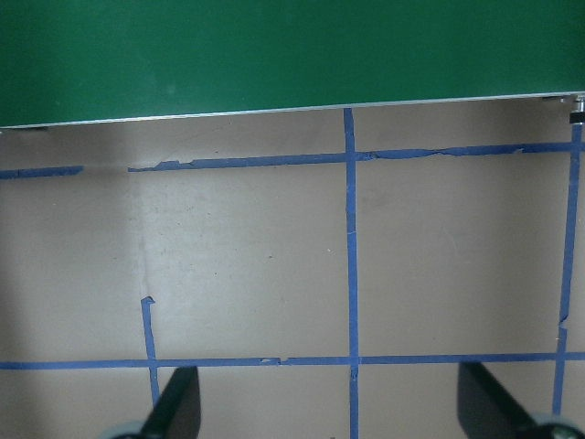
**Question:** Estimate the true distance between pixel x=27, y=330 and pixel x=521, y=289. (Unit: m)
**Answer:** ~0.594 metres

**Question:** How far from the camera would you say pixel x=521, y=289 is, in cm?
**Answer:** ~48.1 centimetres

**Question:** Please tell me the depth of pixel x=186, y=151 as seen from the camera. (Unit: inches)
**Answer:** ~18.6 inches

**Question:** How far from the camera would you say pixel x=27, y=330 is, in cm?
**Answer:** ~52.3 centimetres

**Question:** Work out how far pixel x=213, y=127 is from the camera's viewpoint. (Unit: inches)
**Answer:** ~18.4 inches

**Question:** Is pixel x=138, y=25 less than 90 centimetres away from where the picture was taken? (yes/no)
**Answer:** Yes

